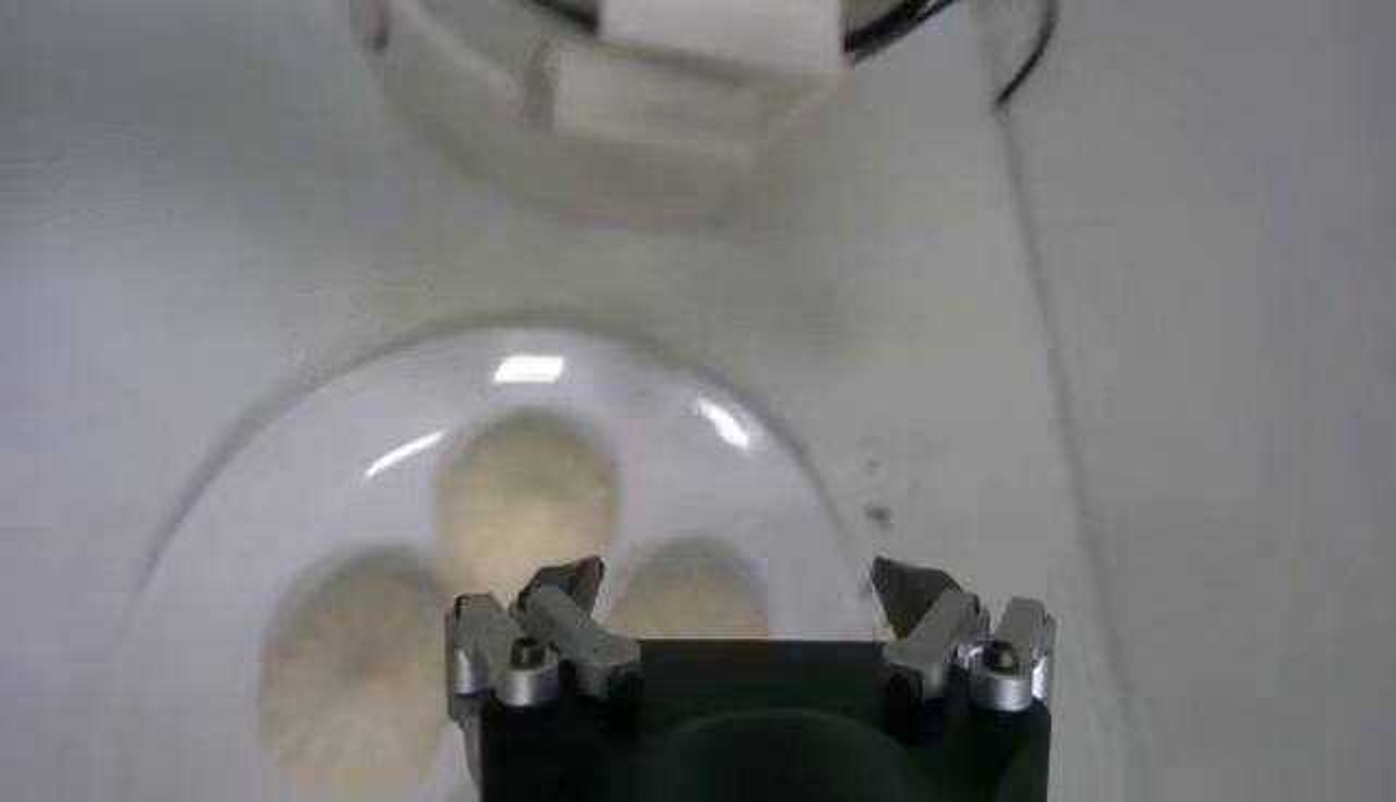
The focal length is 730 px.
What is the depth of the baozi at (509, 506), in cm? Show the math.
Actual size ~ 8.9 cm
Edge pixels: (438, 542), (607, 457)
Size in the image = sqrt((607 - 438)**2 + (542 - 457)**2) = 189 px
Distance = focal length * actual size / size in the image = 730 * 8.9 / 189 = 34.4 cm
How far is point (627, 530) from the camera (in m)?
0.36
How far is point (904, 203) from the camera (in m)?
0.50
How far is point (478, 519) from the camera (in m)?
0.34
